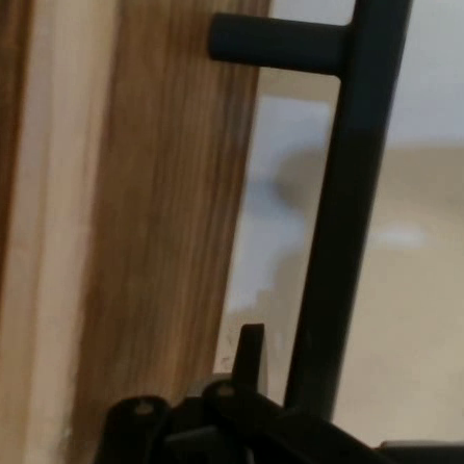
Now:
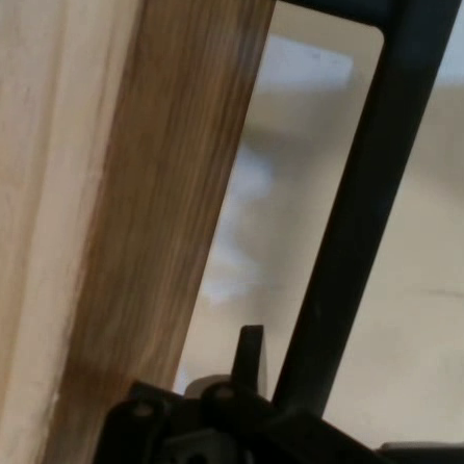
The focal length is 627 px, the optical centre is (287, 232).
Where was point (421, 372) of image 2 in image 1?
out of view
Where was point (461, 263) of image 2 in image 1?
out of view
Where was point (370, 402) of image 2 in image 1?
out of view
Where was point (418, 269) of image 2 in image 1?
out of view
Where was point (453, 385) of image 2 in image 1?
out of view
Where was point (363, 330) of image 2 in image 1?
out of view
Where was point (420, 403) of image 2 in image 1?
out of view
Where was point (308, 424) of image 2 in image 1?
on the gripper
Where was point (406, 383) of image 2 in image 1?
out of view
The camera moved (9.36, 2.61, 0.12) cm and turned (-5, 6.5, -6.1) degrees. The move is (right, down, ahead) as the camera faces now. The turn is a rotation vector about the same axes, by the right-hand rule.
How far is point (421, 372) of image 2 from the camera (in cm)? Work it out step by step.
In image 1: out of view, so can't triangulate
Depth by eye: about 23.7 cm
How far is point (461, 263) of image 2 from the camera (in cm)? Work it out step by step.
In image 1: out of view, so can't triangulate
Depth by eye: about 22.9 cm
